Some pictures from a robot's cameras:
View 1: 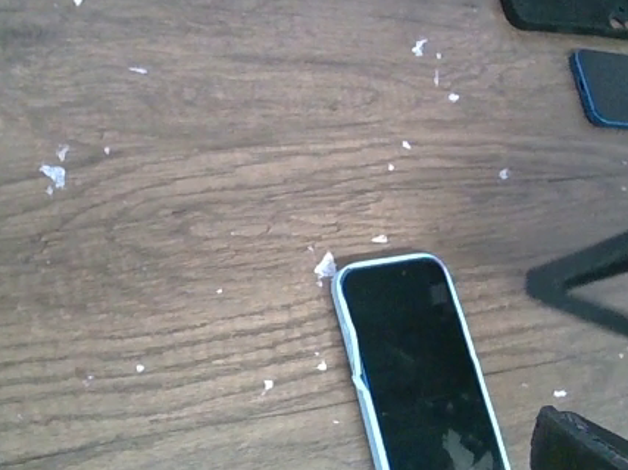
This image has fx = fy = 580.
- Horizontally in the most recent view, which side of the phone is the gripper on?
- Left.
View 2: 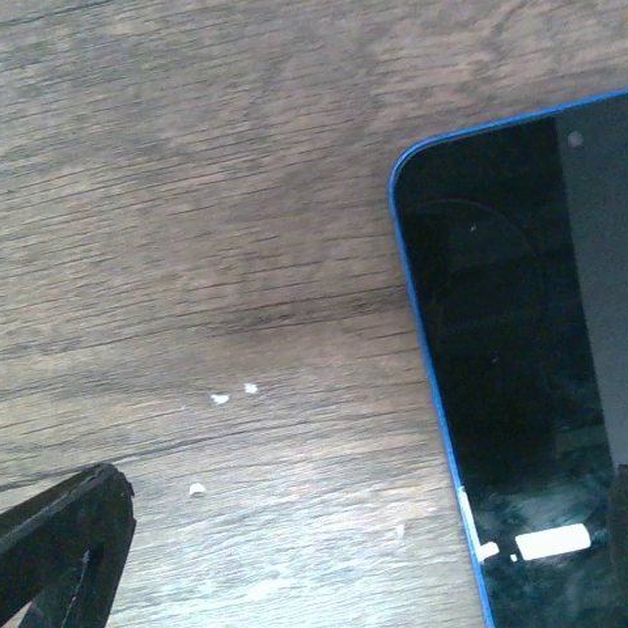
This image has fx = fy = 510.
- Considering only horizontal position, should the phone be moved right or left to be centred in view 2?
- Left.
